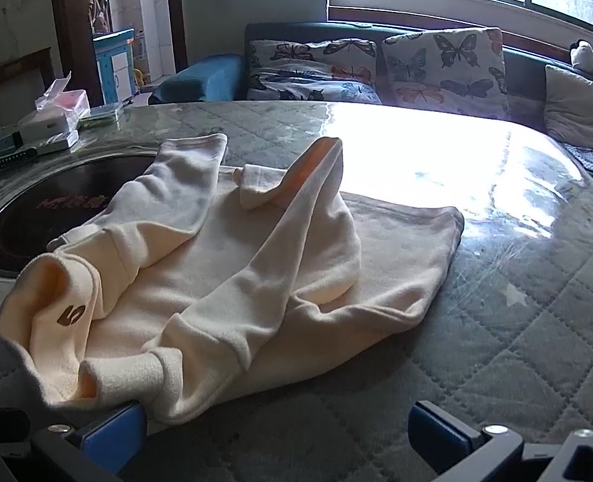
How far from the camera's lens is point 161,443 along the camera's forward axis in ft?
0.548

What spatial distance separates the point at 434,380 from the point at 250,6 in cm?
224.5

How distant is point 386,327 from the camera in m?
0.200

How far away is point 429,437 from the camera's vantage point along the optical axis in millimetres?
109

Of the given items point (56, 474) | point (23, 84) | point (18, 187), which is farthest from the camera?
point (23, 84)

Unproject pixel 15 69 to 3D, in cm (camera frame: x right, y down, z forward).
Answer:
(-169.4, -114.7, 191.5)

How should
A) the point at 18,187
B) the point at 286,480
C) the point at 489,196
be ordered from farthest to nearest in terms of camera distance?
1. the point at 18,187
2. the point at 489,196
3. the point at 286,480

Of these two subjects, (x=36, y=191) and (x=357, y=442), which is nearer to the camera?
(x=357, y=442)

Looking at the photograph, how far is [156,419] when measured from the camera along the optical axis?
15.0 centimetres

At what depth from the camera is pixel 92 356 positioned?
0.198 meters

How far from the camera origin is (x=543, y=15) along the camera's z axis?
7.129 ft

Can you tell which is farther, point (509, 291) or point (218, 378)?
point (509, 291)

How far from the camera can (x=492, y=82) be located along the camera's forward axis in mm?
1761

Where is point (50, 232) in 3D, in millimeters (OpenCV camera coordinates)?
(-231, -16, 334)

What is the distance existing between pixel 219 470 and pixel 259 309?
85mm

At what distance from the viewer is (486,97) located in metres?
1.783

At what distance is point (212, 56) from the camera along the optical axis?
1.963 meters

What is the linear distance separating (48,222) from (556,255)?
0.471m

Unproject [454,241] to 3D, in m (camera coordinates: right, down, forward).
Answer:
(0.117, -0.002, 0.286)

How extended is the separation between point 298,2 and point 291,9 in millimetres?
52

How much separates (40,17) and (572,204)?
9.481ft

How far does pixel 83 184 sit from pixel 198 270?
0.246 meters

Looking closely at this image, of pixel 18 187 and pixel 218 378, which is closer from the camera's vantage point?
pixel 218 378
